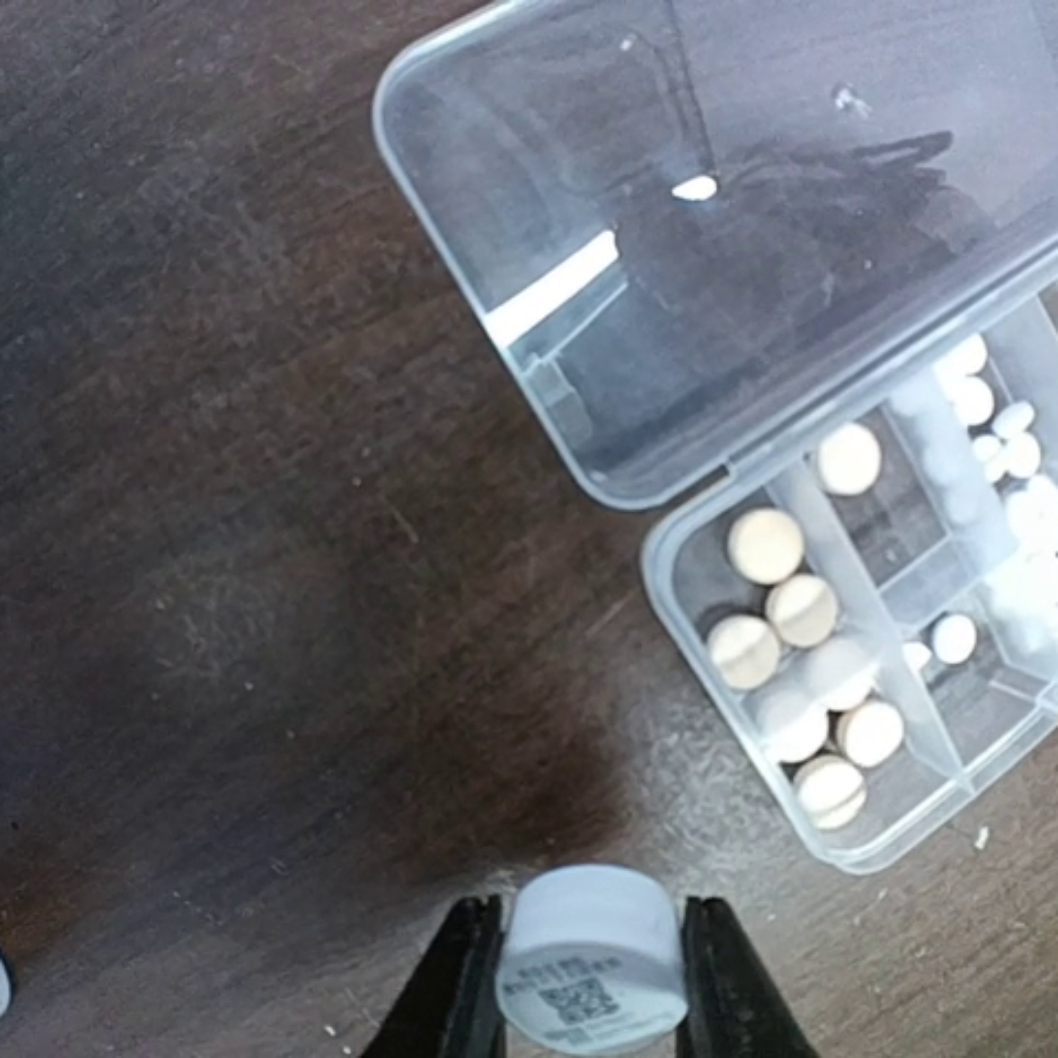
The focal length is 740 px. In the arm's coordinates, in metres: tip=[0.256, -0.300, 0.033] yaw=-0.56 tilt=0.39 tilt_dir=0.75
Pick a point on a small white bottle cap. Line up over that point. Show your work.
Small white bottle cap: pixel (589, 981)
Spot straight below the gripper: (588, 935)
Offset right in the image ≈ -0.002 m
Offset up in the image ≈ 0.003 m
Image right, in the arm's axes = (cos(yaw), sin(yaw)) = (cos(-0.56), sin(-0.56)) = (0.847, -0.531)
Image up, in the arm's axes = (-sin(yaw), cos(yaw)) = (0.531, 0.847)
Move = offset right · image right + offset up · image up = -0.002 · (0.847, -0.531) + 0.003 · (0.531, 0.847) = (0.000, 0.004) m
Goal = tip + move = (0.256, -0.300) + (0.000, 0.004) = (0.256, -0.296) m
Distance to move = √(0.000² + 0.004²) = 0.004 m
Lined up before the move (within 0.02 m)? 0.004 < 0.02, so yes
